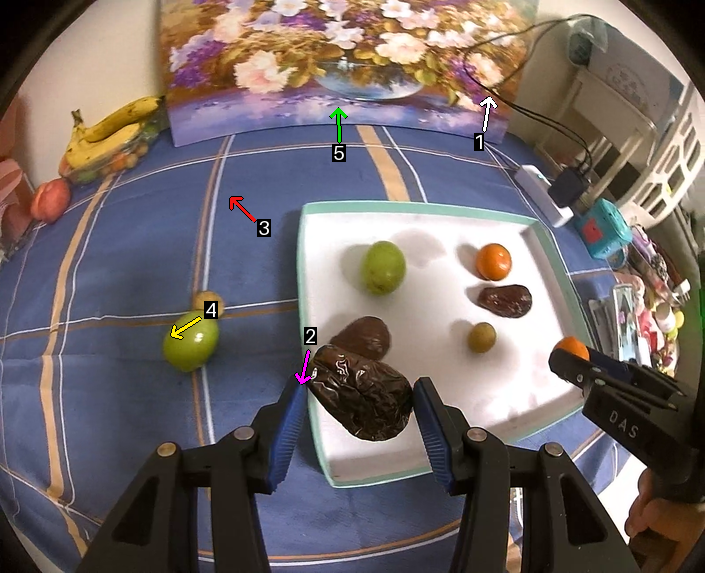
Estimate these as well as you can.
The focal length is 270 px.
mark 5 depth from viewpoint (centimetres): 33
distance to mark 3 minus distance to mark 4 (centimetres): 9
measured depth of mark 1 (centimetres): 33
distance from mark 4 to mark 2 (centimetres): 12
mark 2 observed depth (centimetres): 11
